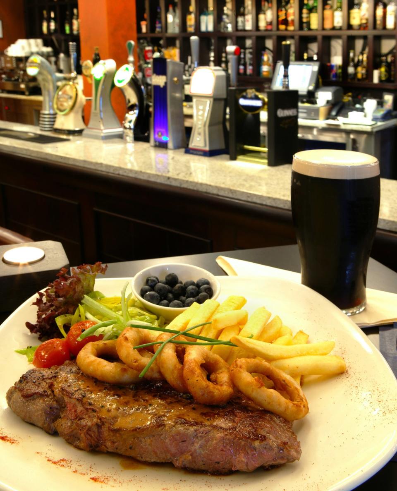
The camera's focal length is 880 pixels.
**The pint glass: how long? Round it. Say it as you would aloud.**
fifteen centimetres

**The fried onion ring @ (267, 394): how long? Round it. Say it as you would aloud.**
six centimetres

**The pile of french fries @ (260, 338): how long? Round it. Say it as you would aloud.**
fourteen centimetres

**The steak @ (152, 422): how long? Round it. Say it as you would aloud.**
twenty-one centimetres

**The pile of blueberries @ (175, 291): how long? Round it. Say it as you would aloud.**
seven centimetres

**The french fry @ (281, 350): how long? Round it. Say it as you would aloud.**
eight centimetres

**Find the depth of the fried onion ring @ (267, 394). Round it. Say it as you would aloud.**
sixty-two centimetres

